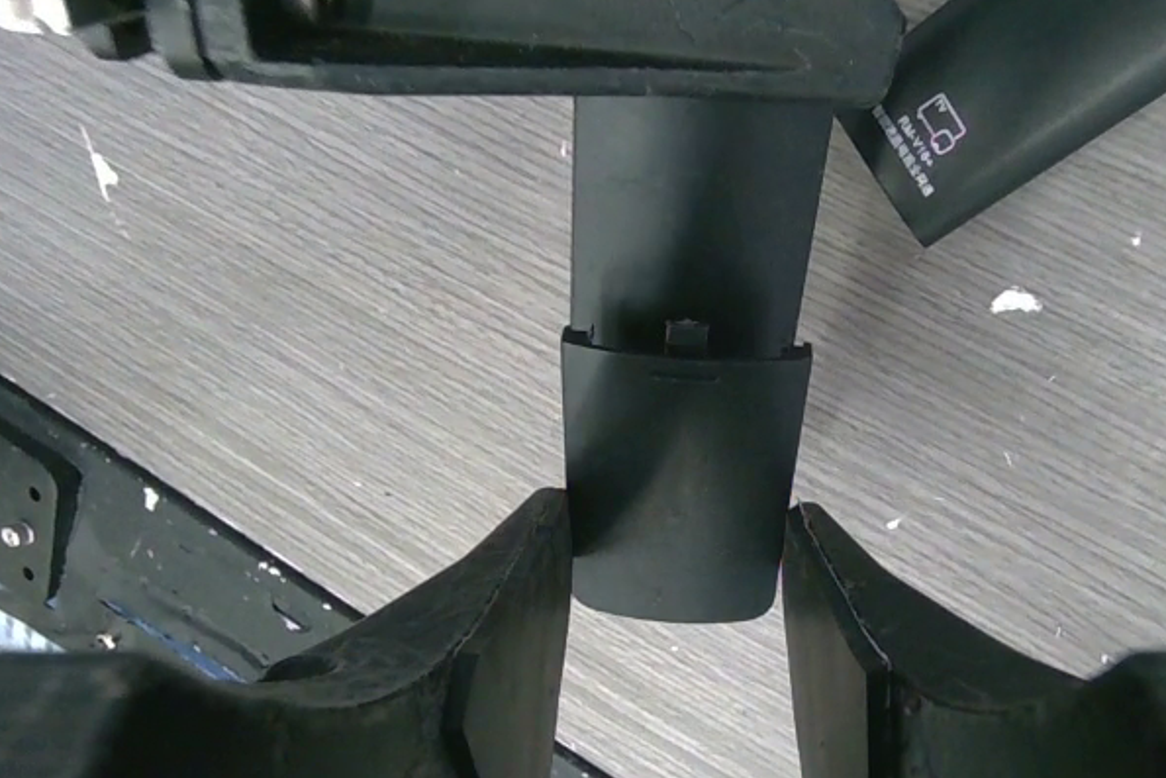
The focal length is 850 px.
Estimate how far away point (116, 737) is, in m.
0.033
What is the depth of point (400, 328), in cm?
25.0
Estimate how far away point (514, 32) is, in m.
0.105
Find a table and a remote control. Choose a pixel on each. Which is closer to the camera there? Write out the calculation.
Table: at (253, 340), depth ≈ 27.1 cm
Remote control: at (694, 224), depth ≈ 12.1 cm
Depths: 12.1 < 27.1
Answer: remote control
